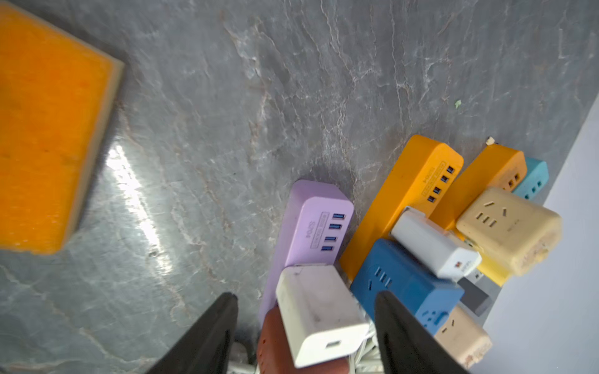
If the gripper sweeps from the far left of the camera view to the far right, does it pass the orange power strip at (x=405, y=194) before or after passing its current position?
after
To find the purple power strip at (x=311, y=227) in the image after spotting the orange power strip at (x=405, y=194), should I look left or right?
left
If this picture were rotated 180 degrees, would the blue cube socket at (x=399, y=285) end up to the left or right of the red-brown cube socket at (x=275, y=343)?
left
